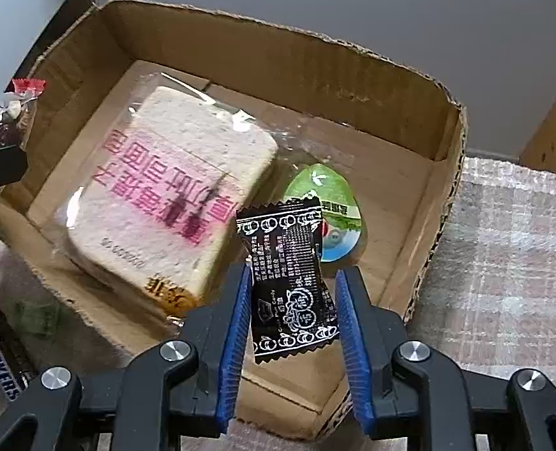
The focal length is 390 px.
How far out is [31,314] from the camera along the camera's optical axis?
22.3 cm

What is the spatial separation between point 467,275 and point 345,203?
7.9cm

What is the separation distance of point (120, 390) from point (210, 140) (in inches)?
5.84

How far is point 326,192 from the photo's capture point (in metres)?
0.19

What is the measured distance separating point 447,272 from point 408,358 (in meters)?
0.14

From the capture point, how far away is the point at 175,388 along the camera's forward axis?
2.93 inches

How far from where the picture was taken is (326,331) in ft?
0.39

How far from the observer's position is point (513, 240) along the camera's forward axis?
0.20 meters

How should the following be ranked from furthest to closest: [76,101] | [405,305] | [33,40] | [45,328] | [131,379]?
[33,40], [76,101], [45,328], [405,305], [131,379]

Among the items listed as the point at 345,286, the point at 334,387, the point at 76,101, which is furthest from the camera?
the point at 76,101

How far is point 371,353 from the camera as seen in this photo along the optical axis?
3.18 inches

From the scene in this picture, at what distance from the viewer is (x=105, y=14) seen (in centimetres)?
23.3

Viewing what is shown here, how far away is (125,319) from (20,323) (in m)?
0.11

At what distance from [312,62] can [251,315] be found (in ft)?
0.47

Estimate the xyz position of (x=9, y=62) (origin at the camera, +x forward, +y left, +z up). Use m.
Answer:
(0.499, 0.451, 0.252)

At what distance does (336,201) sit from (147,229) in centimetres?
9.3

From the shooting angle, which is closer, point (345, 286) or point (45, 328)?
point (345, 286)

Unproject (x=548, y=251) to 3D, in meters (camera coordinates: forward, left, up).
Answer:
(0.189, -0.155, -0.020)

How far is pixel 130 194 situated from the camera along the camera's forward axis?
18.3 cm

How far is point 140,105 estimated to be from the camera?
19.5cm

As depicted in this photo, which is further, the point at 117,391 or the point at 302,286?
the point at 302,286

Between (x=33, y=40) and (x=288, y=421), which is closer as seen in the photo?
(x=288, y=421)

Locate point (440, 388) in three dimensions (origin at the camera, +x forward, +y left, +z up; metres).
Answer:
(0.067, -0.031, -0.032)
